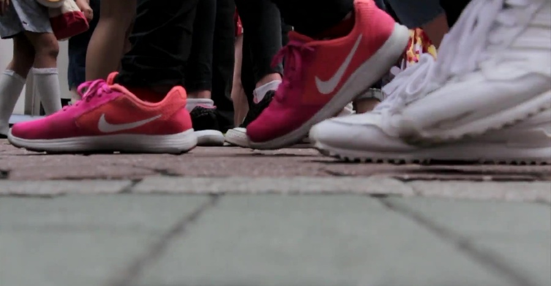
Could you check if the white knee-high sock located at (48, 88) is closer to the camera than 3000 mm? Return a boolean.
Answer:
True
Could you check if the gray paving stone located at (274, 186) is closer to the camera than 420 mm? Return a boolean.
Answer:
False
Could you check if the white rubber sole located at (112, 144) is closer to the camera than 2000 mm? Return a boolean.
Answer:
True
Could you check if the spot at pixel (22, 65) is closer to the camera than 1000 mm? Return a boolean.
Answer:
False
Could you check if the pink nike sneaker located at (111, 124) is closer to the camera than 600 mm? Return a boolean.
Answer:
False
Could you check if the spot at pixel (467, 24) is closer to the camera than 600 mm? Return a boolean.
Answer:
False
